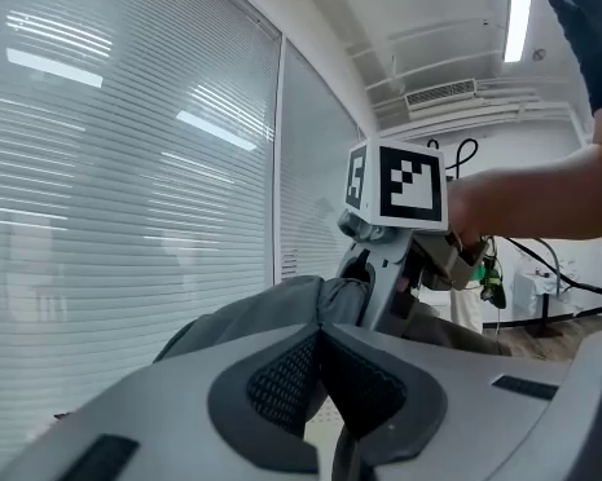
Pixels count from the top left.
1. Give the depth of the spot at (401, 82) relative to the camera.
Somewhere near 1.845m.
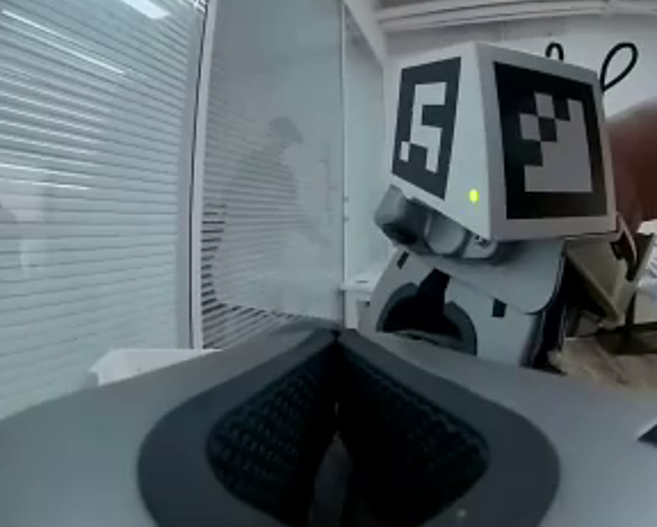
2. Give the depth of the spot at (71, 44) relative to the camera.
Somewhere near 0.410m.
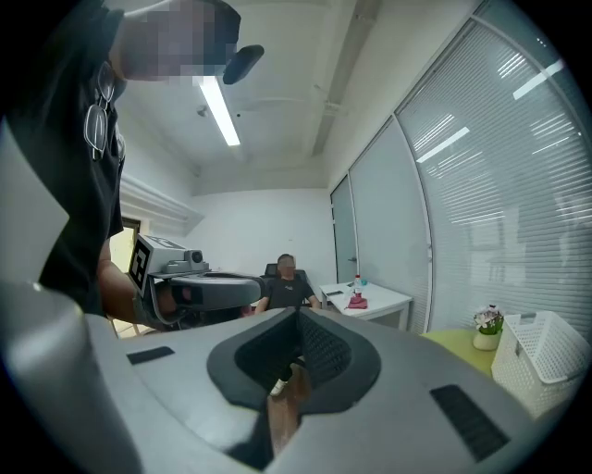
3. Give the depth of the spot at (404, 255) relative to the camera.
Somewhere near 0.997m.
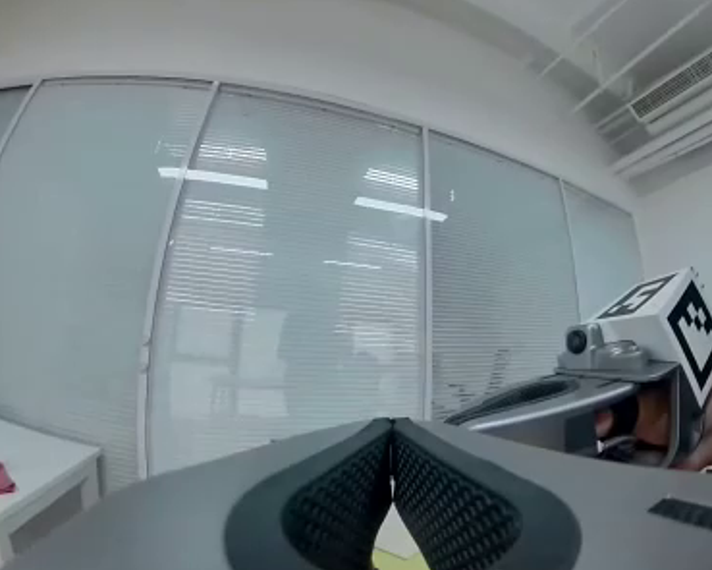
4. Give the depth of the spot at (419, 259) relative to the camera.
Somewhere near 1.226m.
